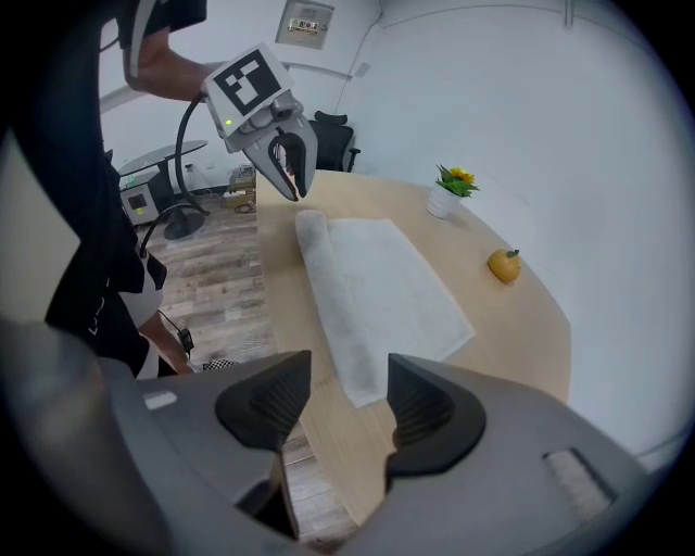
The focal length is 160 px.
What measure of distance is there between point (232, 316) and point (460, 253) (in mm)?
1099

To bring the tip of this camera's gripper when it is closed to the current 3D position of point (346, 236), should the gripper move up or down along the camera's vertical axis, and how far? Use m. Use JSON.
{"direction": "up", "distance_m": 0.124}

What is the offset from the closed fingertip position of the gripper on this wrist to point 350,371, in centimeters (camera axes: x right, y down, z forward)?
(0.5, 4.5, 4.4)

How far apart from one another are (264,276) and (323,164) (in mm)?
1723

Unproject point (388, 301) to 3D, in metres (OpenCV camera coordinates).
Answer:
(0.050, 0.037, 0.221)

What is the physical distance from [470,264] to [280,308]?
0.423 meters

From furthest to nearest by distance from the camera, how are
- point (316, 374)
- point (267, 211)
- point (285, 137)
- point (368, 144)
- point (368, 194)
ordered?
point (368, 144) → point (368, 194) → point (267, 211) → point (285, 137) → point (316, 374)

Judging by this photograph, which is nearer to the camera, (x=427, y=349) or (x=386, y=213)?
(x=427, y=349)

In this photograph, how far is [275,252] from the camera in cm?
22.8

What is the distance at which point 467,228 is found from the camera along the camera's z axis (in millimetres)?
525

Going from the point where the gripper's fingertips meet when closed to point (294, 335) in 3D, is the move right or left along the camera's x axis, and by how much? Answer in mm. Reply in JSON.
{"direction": "left", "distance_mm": 53}

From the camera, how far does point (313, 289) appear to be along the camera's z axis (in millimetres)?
204

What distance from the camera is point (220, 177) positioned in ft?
4.792

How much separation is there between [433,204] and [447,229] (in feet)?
0.331

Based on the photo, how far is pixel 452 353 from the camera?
0.188 metres

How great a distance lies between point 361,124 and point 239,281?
1.825 m

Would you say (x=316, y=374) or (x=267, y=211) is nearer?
(x=316, y=374)

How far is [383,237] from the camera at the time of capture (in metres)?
0.325

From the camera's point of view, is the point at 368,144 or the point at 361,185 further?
the point at 368,144

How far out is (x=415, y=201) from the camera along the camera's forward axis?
540 millimetres

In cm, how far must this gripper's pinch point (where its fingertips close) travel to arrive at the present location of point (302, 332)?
7.5

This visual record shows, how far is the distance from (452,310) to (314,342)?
0.716 ft

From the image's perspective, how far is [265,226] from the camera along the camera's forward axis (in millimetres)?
260

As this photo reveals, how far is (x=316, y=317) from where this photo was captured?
0.181m

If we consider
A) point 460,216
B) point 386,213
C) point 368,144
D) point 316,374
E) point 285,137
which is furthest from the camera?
point 368,144

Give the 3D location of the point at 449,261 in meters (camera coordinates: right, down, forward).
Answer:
(0.218, -0.030, 0.336)

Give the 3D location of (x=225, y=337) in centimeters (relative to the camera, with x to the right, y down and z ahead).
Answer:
(-68.4, 33.9, 72.5)
